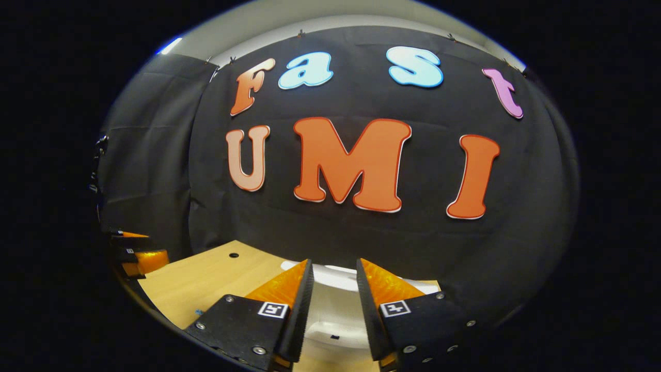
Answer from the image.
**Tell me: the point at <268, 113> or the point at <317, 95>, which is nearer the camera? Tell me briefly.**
The point at <317, 95>.

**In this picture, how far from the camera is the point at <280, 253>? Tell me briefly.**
About 65.9 centimetres.

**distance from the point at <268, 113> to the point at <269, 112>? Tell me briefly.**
About 0.8 centimetres apart.

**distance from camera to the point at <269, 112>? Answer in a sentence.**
The point at <269, 112> sits about 49.6 centimetres away.

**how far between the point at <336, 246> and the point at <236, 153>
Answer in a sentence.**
They're about 56.4 centimetres apart.

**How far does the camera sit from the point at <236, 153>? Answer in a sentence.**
That's 60.0 centimetres.

